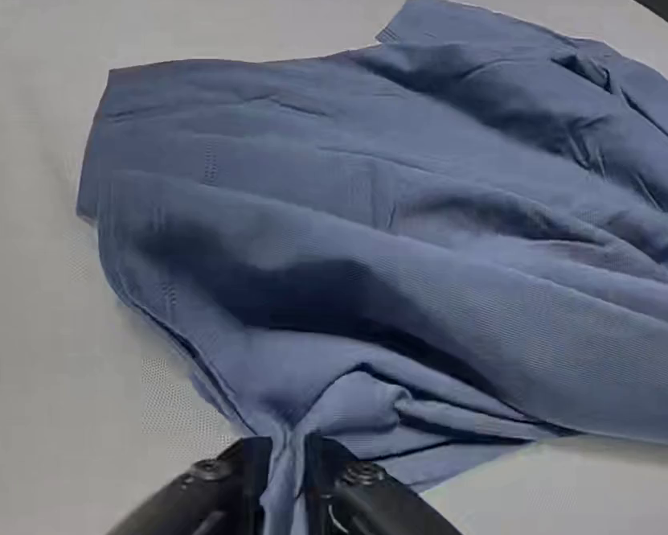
point x=87, y=44 or point x=538, y=229 in front: Point x=538, y=229
3D dist point x=14, y=382 to point x=538, y=229: 8.6 inches
camera depth of point x=596, y=388: 5.8 inches
nearest pick (point x=655, y=248, point x=14, y=382): Point x=14, y=382
distance from camera to point x=610, y=169: 9.4 inches
lens-to-point x=190, y=347 distance: 5.7 inches
